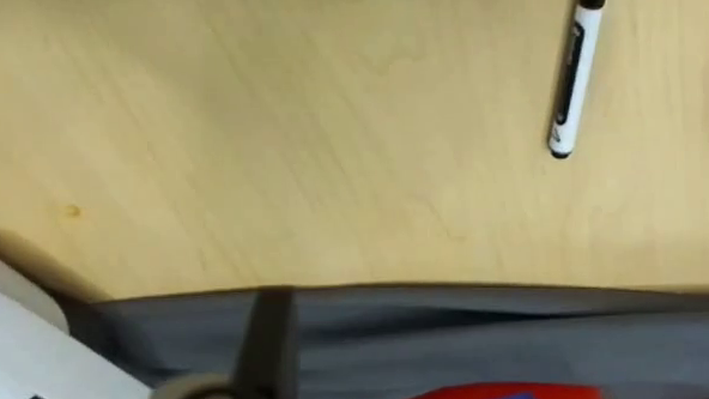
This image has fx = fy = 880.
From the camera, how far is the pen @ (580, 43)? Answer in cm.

About 34.4 centimetres.

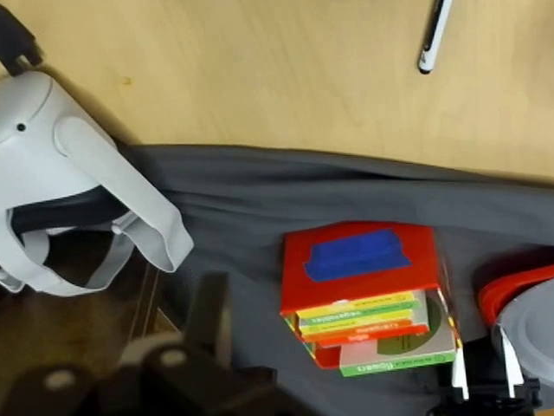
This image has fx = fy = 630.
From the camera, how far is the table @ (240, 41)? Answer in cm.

About 45.8 centimetres.

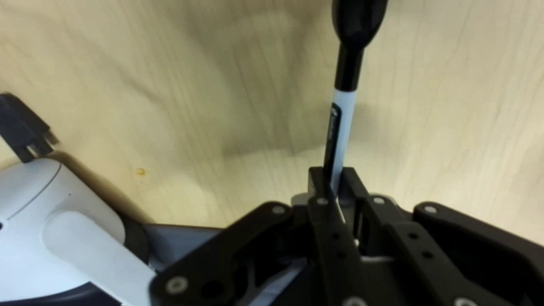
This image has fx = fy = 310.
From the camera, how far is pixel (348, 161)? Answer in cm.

About 23.1 centimetres.

